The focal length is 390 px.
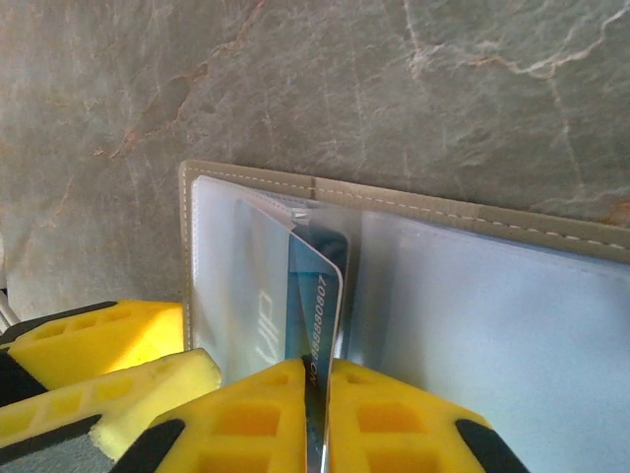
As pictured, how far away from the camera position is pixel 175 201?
0.526 feet

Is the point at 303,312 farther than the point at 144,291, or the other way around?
the point at 144,291

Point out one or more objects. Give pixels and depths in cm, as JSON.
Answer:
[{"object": "VIP card", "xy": [315, 286], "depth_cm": 8.8}, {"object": "sleeve", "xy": [236, 276], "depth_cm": 12.4}]

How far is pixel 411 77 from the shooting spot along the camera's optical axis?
0.282ft

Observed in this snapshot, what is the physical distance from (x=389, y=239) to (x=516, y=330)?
0.109ft

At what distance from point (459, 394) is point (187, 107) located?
13.3cm

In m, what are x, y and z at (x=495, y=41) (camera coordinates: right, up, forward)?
(0.034, 0.037, 0.074)

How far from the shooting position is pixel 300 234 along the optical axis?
92 millimetres

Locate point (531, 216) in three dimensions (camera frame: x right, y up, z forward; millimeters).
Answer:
(40, 3, 73)

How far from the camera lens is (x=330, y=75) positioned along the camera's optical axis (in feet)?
0.332

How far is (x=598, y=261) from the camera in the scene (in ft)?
0.215

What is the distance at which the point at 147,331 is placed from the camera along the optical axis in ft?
0.488

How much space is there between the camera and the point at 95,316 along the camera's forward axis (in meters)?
0.151

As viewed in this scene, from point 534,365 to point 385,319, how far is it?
1.31 inches

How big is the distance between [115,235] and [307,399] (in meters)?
0.163

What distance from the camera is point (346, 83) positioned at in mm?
98

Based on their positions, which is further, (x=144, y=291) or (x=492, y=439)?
(x=144, y=291)
